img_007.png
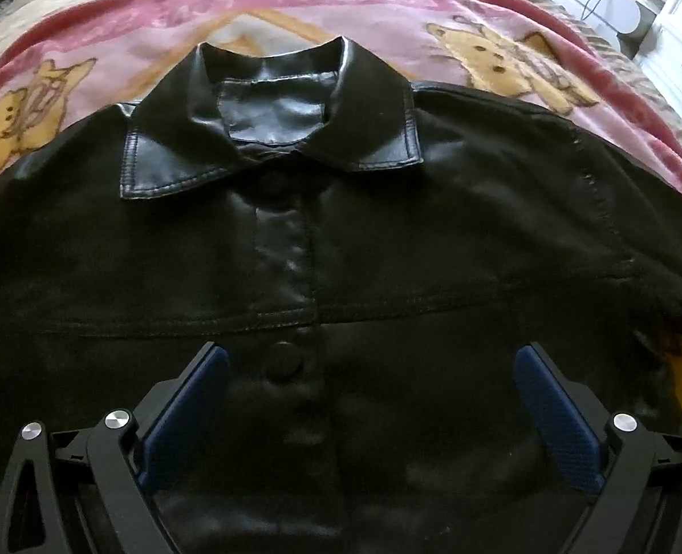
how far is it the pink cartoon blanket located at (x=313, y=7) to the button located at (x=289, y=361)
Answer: Roughly 40.1 centimeters
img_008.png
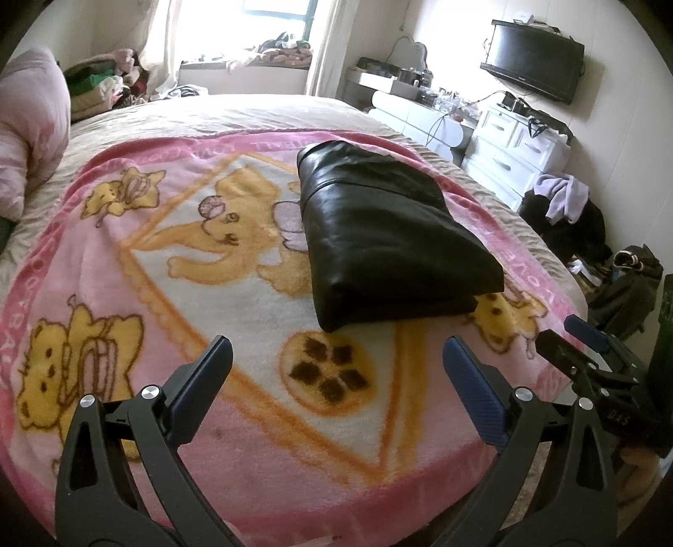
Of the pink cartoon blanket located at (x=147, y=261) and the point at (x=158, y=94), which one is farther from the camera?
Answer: The point at (x=158, y=94)
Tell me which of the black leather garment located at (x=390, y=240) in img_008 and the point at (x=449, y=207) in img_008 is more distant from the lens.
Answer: The point at (x=449, y=207) in img_008
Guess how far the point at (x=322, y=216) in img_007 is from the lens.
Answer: Roughly 19.0 centimeters
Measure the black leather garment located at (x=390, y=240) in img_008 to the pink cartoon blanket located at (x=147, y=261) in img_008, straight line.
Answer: Roughly 29.9 centimeters
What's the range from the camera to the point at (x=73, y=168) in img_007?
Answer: Roughly 18.0 centimeters
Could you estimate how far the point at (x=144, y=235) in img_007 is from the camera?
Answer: Roughly 17.6 centimeters
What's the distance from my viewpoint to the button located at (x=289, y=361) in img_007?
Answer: Roughly 15.4 centimeters
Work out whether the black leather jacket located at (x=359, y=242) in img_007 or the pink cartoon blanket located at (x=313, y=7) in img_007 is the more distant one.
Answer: The pink cartoon blanket
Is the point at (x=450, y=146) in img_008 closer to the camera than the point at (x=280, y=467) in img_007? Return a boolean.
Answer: False
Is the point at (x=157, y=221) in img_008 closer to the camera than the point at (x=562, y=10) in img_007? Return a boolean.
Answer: True
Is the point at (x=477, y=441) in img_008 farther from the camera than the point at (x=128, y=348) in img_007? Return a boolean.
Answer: True
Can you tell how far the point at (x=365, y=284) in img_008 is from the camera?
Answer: Roughly 22.7 centimeters
